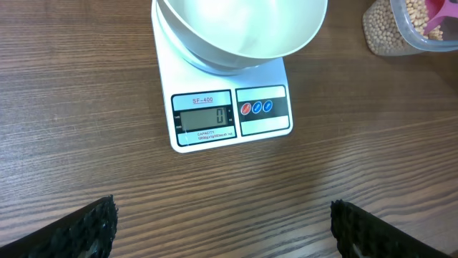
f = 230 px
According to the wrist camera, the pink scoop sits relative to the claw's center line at 7.8 cm up.
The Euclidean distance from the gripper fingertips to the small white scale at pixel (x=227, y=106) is 17.7 cm.
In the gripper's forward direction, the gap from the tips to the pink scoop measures 27.7 cm.
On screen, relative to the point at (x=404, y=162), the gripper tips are lower.
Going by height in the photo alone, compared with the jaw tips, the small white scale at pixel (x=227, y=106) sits higher.
